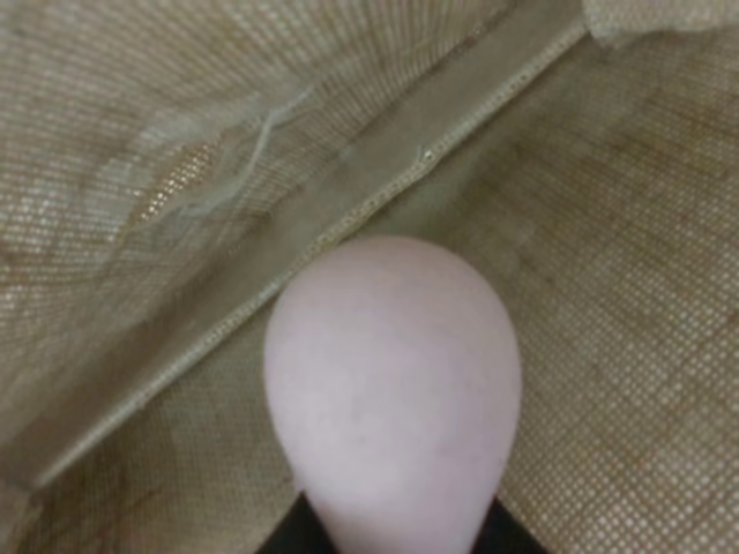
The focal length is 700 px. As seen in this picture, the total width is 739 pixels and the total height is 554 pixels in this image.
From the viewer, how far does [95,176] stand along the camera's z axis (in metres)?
0.127

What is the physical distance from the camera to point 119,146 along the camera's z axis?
0.125 meters

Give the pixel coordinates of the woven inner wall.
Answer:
[174, 151]

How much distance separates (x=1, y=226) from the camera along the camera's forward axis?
118 millimetres

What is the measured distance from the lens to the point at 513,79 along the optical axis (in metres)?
0.180

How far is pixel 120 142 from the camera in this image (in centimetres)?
12.4

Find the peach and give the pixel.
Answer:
(393, 387)

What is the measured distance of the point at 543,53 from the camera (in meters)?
0.178

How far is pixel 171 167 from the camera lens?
143 millimetres

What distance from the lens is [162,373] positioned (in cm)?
19.8
